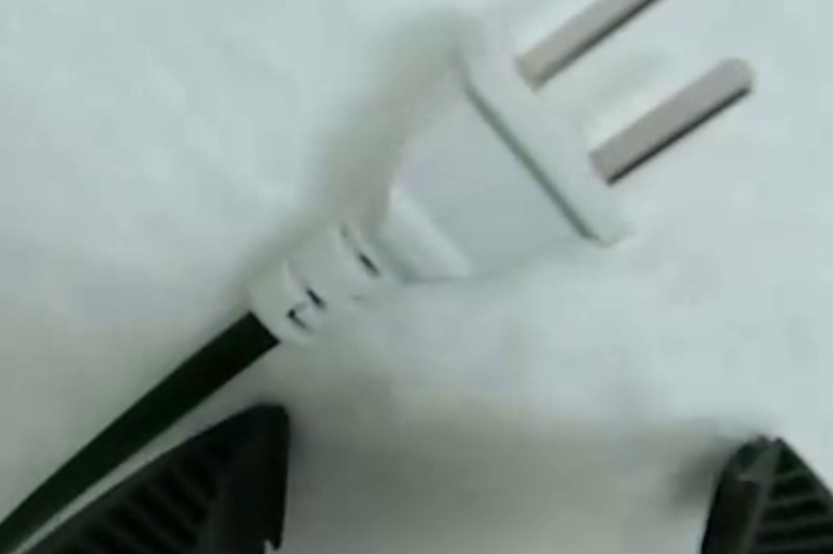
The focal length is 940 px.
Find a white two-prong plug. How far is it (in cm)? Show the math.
Location: (496, 180)
Opposite edges: (456, 58), (525, 263)
Size in the image = √((525 - 456)² + (263 - 58)²) = 216 px
Physical size ≈ 2.1 cm
Distance = focal length × physical size / size in the image = 940 × 2.1 / 216 = 9.1 cm
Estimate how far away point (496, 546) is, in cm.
12.6
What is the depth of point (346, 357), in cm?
11.2
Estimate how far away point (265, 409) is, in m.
0.11
